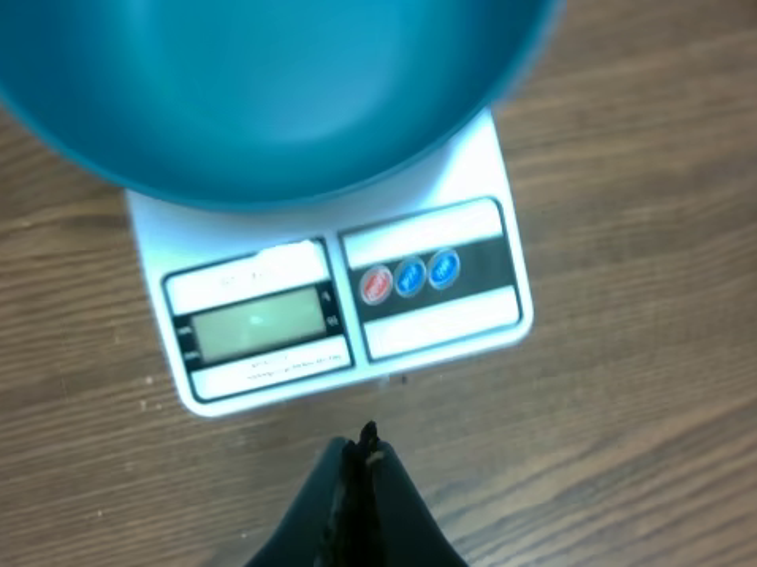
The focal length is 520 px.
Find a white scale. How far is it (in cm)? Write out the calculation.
Position in the image: (338, 292)
Opposite edges: (154, 308), (516, 228)
Size in the image = sqrt((516 - 154)^2 + (308 - 228)^2) = 371 px
Actual size ≈ 15.2 cm
Depth = focal length * actual size / size in the image = 520 * 15.2 / 371 = 21.3 cm
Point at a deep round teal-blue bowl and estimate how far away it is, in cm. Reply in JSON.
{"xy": [232, 102], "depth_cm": 19.9}
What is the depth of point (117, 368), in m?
0.225
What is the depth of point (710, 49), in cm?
24.0
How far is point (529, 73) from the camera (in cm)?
23.6
